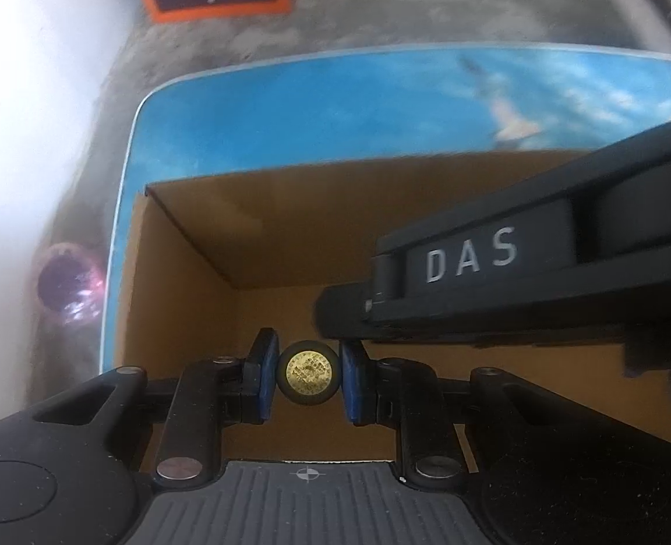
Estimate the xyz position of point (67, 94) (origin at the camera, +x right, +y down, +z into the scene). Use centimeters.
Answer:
(-60.3, -39.4, 79.0)

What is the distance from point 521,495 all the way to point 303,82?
0.314 m

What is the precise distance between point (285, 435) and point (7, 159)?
77.4 centimetres

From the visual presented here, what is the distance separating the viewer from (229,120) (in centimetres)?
30.0

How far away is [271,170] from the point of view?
156 millimetres

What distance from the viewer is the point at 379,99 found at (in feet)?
0.976

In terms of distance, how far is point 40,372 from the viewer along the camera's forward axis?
699 mm

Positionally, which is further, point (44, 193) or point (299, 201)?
point (44, 193)

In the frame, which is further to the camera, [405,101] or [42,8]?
[42,8]

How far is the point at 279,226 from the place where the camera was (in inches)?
7.61

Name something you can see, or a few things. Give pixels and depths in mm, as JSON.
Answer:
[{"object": "open cardboard box", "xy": [191, 263], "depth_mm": 193}]

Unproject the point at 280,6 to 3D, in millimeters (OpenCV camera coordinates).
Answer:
(-135, -684, 971)

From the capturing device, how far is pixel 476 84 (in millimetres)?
299

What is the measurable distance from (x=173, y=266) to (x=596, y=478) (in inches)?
6.46

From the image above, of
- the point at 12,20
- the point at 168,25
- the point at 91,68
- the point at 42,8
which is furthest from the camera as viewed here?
the point at 168,25

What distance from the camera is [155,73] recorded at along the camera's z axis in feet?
3.113

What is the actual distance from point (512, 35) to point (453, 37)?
0.546 feet

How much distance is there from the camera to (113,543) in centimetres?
4.3
